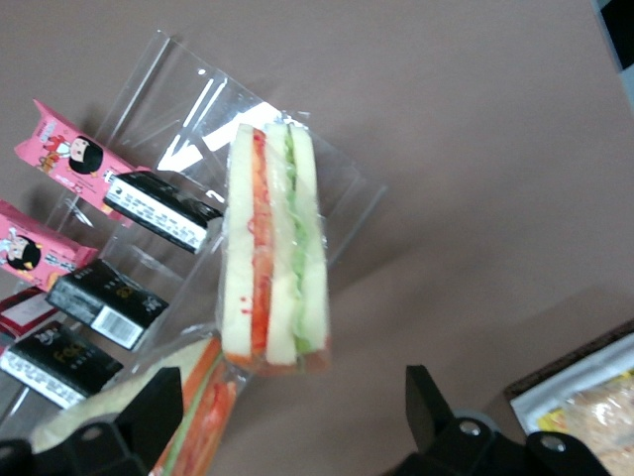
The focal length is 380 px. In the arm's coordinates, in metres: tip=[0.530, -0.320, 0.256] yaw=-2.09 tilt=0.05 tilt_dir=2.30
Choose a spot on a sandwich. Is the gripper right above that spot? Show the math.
Sandwich: at (273, 326)
Going straight down, the gripper lands at: (299, 356)
Gap right in the picture ≈ -0.011 m
Gap up in the picture ≈ 0.012 m
Picture right, in the arm's axes = (cos(yaw), sin(yaw)) = (cos(-2.09), sin(-2.09)) = (-0.496, -0.868)
Picture up, in the arm's axes = (-sin(yaw), cos(yaw)) = (0.868, -0.496)
Move = gap right × picture right + gap up × picture up = -0.011 × (-0.496, -0.868) + 0.012 × (0.868, -0.496) = (0.016, 0.004) m
Target = tip + move = (0.530, -0.320) + (0.016, 0.004) = (0.546, -0.316) m
Distance to move = √(0.016² + 0.004²) = 0.016 m
Lined up (within 0.02 m)? 0.016 < 0.02, so yes
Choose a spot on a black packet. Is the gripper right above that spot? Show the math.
Black packet: at (95, 295)
Going straight down, the gripper lands at: (299, 356)
Gap right in the picture ≈ -0.160 m
Gap up in the picture ≈ -0.007 m (measured in the arm's xy plane; from this camera angle, the point appears above the landing spot)
Picture right, in the arm's axes = (cos(yaw), sin(yaw)) = (cos(-2.09), sin(-2.09)) = (-0.496, -0.868)
Picture up, in the arm's axes = (-sin(yaw), cos(yaw)) = (0.868, -0.496)
Move = gap right × picture right + gap up × picture up = -0.160 × (-0.496, -0.868) + (-0.007) × (0.868, -0.496) = (0.073, 0.142) m
Target = tip + move = (0.530, -0.320) + (0.073, 0.142) = (0.603, -0.178) m
Distance to move = √(0.073² + 0.142²) = 0.160 m
Lined up (within 0.02 m)? 0.160 ≥ 0.02, so no
